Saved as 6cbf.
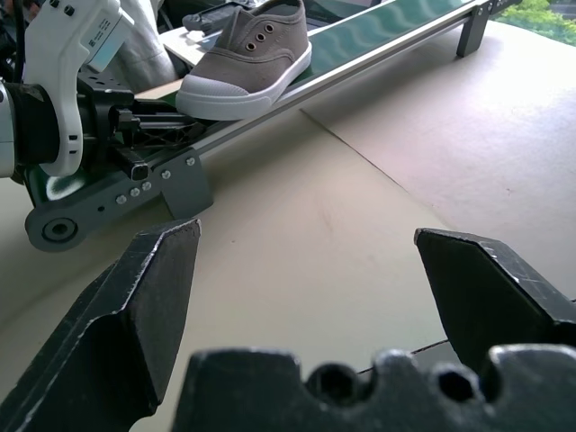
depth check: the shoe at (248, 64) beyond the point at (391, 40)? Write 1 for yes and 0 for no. 0
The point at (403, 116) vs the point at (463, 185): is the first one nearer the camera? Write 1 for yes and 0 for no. 0
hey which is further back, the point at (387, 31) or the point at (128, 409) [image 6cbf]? The point at (387, 31).
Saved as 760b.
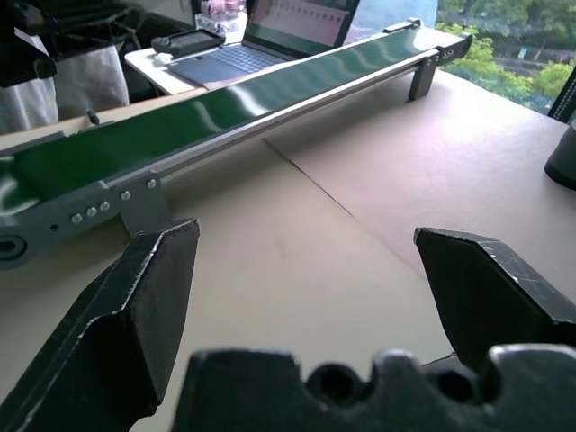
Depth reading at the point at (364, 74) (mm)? 412 mm.
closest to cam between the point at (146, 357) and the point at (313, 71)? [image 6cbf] The point at (146, 357).
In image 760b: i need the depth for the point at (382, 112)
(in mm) 510 mm.
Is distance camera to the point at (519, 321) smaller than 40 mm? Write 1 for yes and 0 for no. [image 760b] 0
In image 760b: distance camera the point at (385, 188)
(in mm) 376 mm.
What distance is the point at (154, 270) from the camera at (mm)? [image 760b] 69 mm.
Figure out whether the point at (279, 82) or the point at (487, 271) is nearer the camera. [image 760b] The point at (487, 271).
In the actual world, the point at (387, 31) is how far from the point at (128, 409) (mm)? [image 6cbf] 393 mm.
